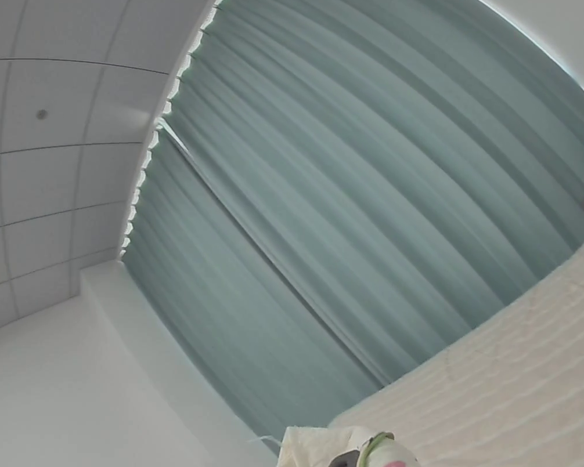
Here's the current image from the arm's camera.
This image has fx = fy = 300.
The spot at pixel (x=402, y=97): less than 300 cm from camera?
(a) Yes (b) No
a
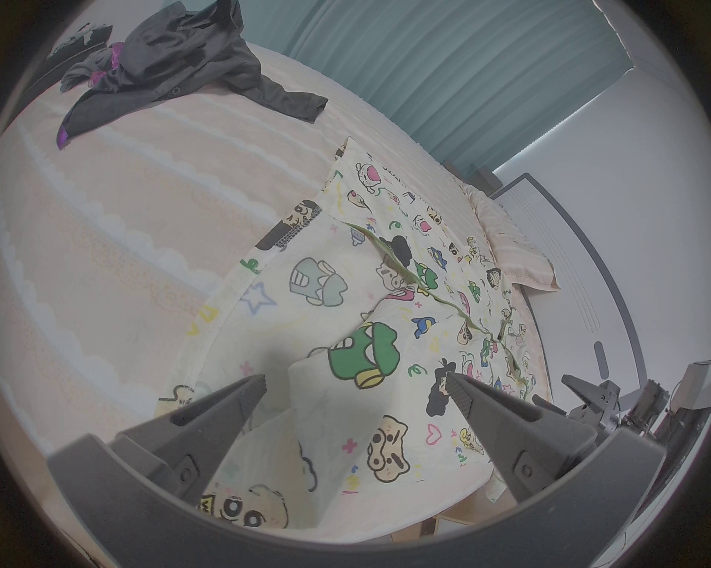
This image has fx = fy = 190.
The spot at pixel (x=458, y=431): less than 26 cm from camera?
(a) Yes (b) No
a
